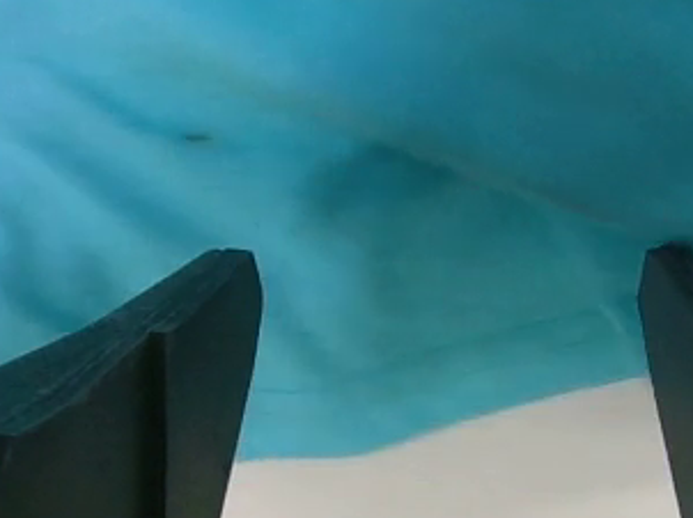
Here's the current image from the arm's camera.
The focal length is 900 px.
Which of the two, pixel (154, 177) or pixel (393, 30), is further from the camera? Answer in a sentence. That would be pixel (154, 177).
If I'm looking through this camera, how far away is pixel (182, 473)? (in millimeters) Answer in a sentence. Pixel (182, 473) sits about 118 mm away.
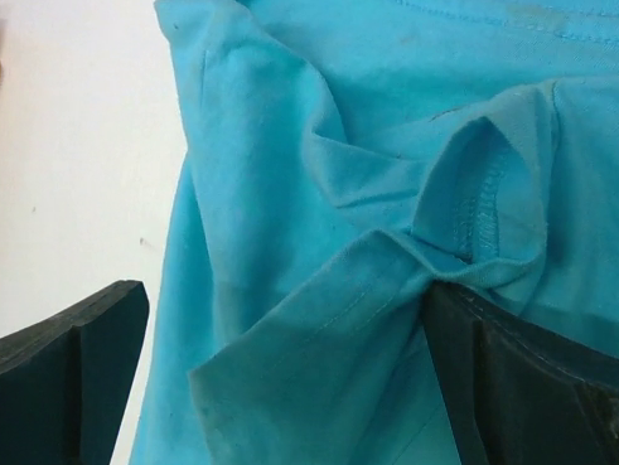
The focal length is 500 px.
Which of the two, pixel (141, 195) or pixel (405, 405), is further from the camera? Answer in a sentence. That would be pixel (141, 195).
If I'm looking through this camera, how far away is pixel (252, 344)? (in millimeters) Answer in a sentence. Pixel (252, 344) sits about 130 mm away.
